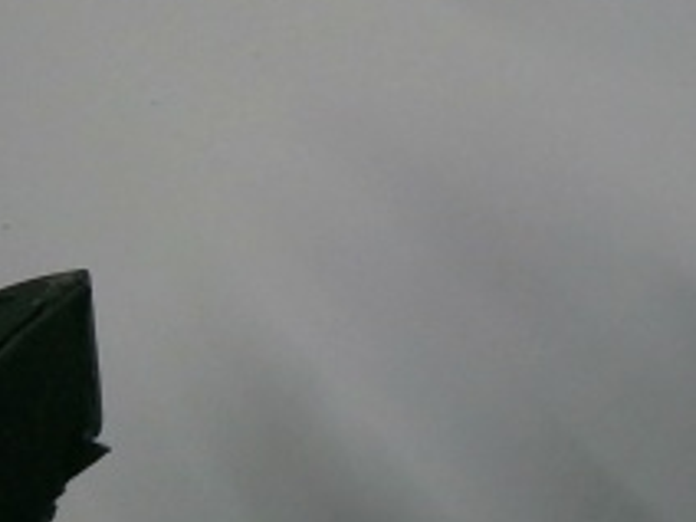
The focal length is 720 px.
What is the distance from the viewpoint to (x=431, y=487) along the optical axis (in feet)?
0.435

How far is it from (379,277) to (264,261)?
28mm

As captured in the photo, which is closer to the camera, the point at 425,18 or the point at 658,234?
the point at 658,234

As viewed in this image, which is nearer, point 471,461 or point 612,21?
point 471,461

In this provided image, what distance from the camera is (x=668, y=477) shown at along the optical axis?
0.416 feet

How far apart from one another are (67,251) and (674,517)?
0.146m

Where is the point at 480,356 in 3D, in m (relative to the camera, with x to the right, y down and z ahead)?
(0.027, 0.019, 0.146)

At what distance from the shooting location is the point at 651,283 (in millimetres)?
149

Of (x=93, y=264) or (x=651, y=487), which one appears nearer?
(x=651, y=487)

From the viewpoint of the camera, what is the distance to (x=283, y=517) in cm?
13.4

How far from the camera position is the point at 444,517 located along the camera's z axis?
12.9cm

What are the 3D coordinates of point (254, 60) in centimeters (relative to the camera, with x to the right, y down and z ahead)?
(-2.7, -5.9, 21.0)

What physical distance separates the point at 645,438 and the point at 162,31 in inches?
7.12

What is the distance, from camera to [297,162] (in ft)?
0.603

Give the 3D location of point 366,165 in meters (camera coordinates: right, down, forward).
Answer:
(0.005, -0.024, 0.180)

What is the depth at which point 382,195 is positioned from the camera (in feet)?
0.569

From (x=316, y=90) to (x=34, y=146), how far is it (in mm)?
81

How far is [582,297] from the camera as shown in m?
0.150

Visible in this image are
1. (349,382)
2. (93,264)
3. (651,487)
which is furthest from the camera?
(93,264)

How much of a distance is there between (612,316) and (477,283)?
2.9 centimetres

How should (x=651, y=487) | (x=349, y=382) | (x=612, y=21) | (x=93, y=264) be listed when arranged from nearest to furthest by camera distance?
(x=651, y=487), (x=349, y=382), (x=93, y=264), (x=612, y=21)

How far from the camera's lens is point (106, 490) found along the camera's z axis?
0.467ft
